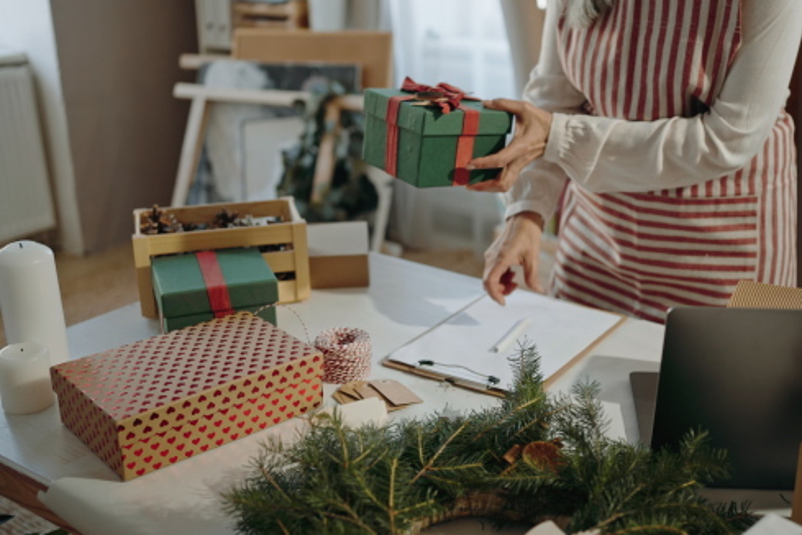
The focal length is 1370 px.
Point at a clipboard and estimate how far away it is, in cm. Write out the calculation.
Position in the image: (487, 327)
Edges: (382, 363), (624, 319)
Span in pixels = √((624 − 382)² + (363 − 319)²) = 246 px
Actual span ≈ 30.1 cm
Depth = focal length × actual span / span in pixels = 1370 × 30.1 / 246 = 167.6 cm
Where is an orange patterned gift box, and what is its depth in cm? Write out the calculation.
Position in the image: (186, 393)
Edges: (61, 416), (320, 363)
Span in pixels = √((320 − 61)² + (416 − 363)²) = 264 px
Actual span ≈ 28.0 cm
Depth = focal length × actual span / span in pixels = 1370 × 28.0 / 264 = 145.3 cm
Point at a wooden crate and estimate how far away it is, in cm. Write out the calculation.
Position in the image: (230, 238)
Edges: (133, 248), (305, 242)
Span in pixels = √((305 − 133)² + (248 − 242)²) = 172 px
Actual span ≈ 22.4 cm
Depth = focal length × actual span / span in pixels = 1370 × 22.4 / 172 = 178.4 cm
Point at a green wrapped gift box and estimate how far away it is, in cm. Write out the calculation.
Position in the image: (430, 138)
Edges: (366, 132), (504, 146)
Span in pixels = √((504 − 366)² + (146 − 132)²) = 139 px
Actual span ≈ 16.3 cm
Depth = focal length × actual span / span in pixels = 1370 × 16.3 / 139 = 160.7 cm
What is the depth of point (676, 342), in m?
1.347
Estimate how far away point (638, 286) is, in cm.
184.5
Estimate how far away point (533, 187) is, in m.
1.822
